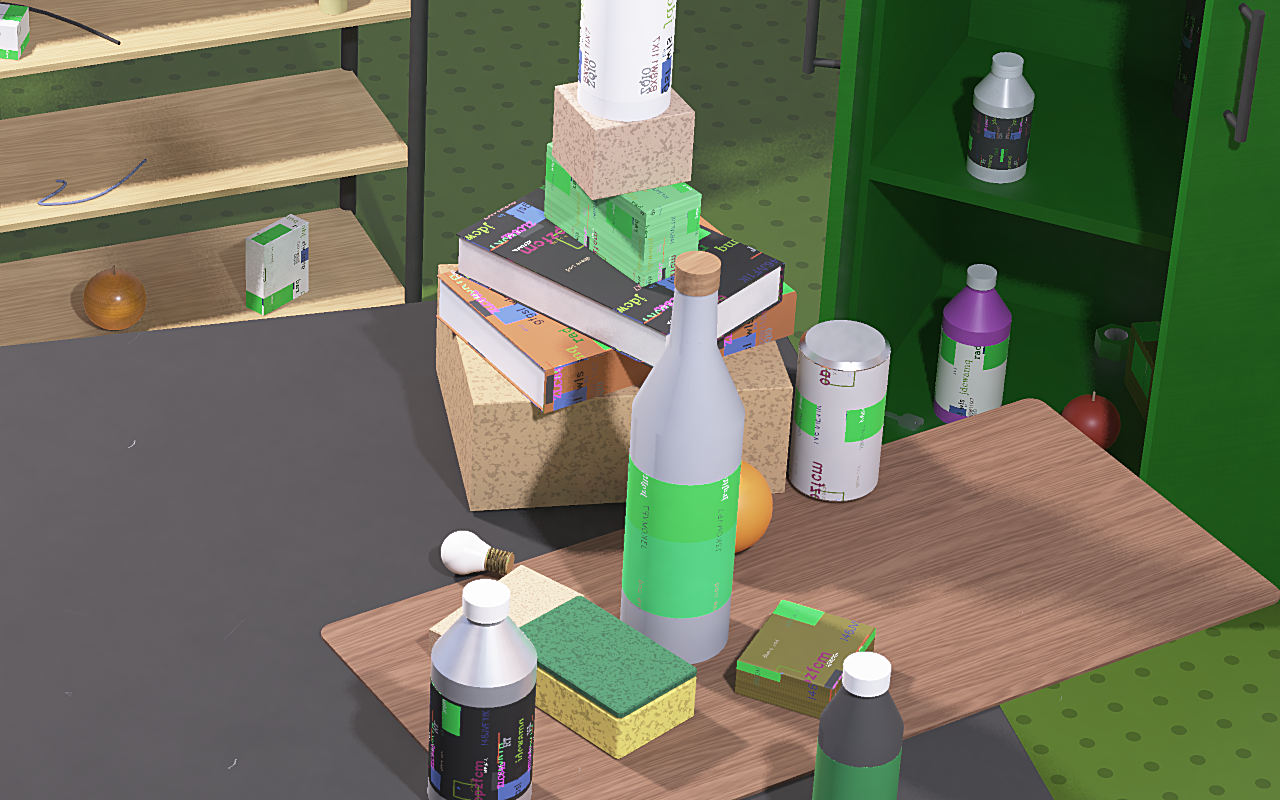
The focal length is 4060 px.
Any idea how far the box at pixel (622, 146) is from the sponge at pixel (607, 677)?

around 0.39 metres

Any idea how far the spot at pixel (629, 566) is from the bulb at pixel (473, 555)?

around 0.14 metres

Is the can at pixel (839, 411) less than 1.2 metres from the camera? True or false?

false

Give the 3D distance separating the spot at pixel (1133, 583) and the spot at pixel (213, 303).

around 1.63 metres

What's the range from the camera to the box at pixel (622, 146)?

around 2.86 metres

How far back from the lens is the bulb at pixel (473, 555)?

around 2.86 metres

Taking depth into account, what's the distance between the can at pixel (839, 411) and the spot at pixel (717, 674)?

around 0.24 metres

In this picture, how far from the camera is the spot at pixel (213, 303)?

around 4.30 metres

